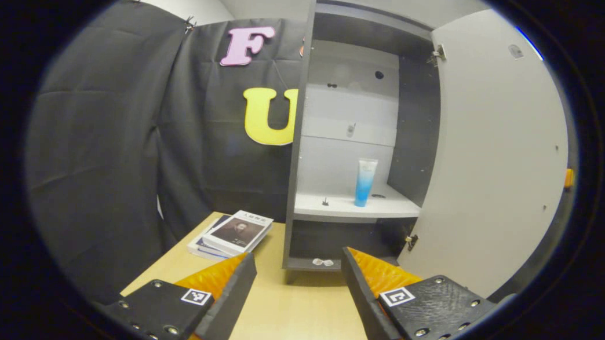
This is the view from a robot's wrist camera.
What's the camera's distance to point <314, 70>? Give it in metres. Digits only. 0.634
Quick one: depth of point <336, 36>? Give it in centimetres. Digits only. 52.4
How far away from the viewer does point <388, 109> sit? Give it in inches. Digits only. 26.1
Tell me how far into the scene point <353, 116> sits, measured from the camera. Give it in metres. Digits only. 0.673
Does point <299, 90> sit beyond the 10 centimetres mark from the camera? yes
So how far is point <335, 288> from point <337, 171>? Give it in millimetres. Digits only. 508
